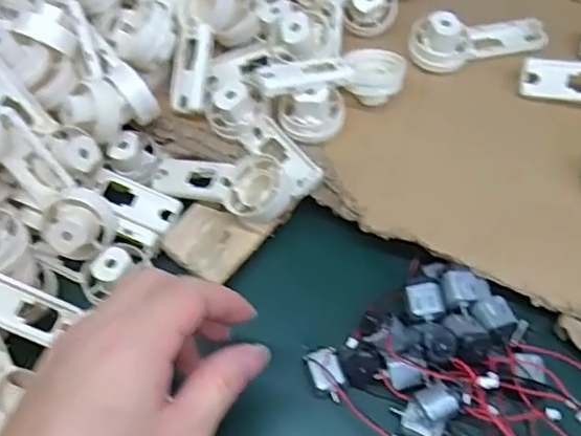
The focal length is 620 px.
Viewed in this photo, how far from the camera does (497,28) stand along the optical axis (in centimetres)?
43.3

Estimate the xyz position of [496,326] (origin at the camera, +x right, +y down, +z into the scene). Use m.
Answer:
(0.107, 0.056, 0.321)

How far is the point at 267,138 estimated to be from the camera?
0.40 m

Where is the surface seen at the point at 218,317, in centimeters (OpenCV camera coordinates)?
(-3.3, 4.5, 28.1)

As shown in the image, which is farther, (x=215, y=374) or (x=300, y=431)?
(x=300, y=431)

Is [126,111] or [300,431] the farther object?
[126,111]

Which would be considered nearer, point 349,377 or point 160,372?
point 160,372

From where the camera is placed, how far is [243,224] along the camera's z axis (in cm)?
37.7

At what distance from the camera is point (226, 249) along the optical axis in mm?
368

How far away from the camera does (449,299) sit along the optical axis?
0.33 m

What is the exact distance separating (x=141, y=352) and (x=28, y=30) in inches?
9.40

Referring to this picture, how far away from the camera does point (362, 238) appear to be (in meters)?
0.39

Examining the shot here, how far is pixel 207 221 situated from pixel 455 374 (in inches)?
6.66

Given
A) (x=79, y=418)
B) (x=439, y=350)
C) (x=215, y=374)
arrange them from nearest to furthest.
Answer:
1. (x=79, y=418)
2. (x=215, y=374)
3. (x=439, y=350)

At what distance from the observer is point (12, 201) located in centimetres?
37.3

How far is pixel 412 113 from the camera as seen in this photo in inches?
16.87

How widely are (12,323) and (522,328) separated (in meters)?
0.27

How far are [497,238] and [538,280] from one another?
0.123 ft

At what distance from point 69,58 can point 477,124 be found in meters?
0.28

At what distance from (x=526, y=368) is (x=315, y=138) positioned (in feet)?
0.58

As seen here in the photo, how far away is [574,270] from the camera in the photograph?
397 millimetres

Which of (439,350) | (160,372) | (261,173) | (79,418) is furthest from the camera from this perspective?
(261,173)

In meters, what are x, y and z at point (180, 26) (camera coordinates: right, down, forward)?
(-0.074, -0.129, 0.420)
